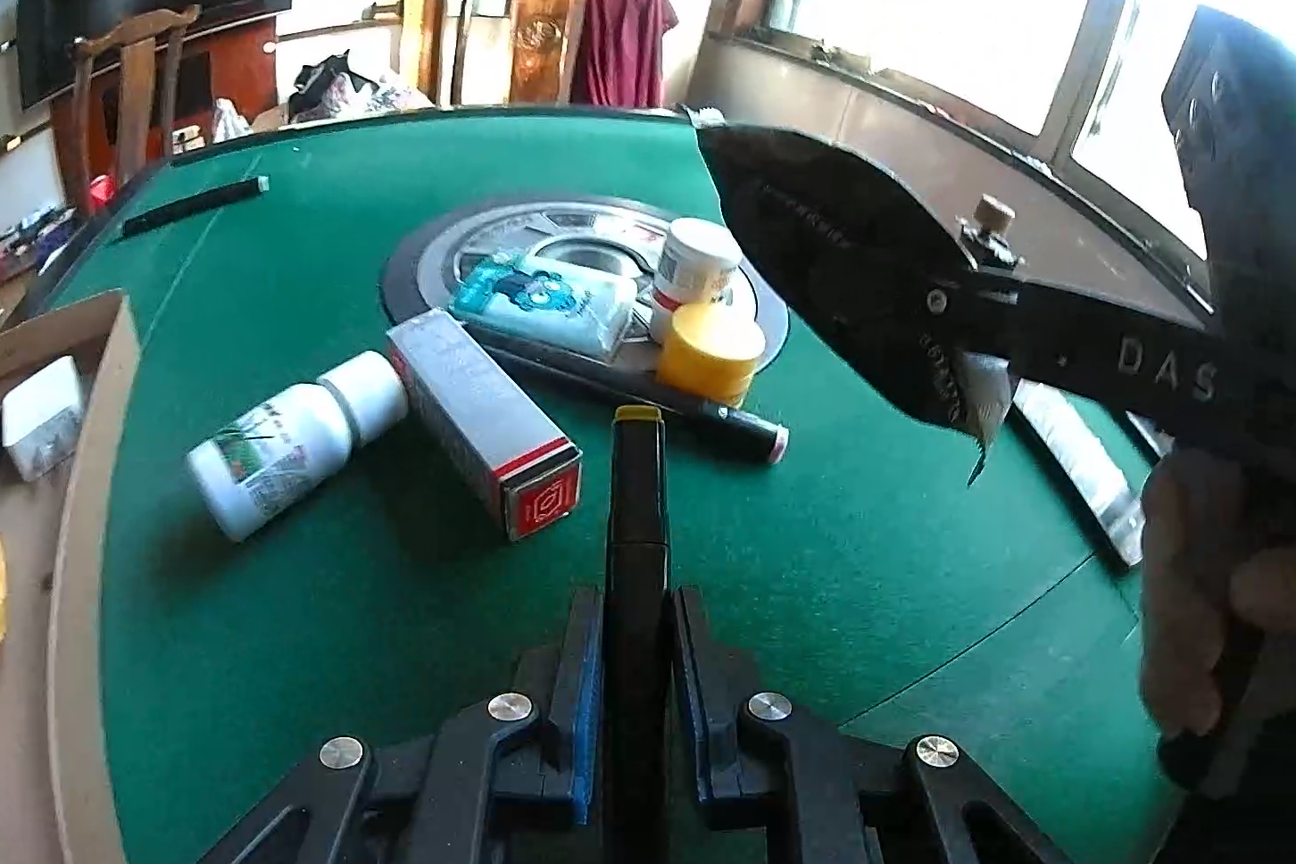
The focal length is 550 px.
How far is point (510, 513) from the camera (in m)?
0.163
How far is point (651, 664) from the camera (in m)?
0.106
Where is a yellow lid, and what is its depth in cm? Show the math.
Pixel: (711, 351)
Opposite edges: (667, 335), (756, 364)
Size in pixels = sqrt((756 - 667)**2 + (364 - 335)**2) = 94 px
Real size ~ 3.7 cm
Depth = focal length * real size / size in pixels = 550 * 3.7 / 94 = 21.6 cm
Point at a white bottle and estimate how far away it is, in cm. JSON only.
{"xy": [265, 460], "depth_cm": 14.2}
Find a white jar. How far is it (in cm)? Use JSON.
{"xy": [702, 254], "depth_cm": 21.4}
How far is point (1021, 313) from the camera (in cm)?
7.9
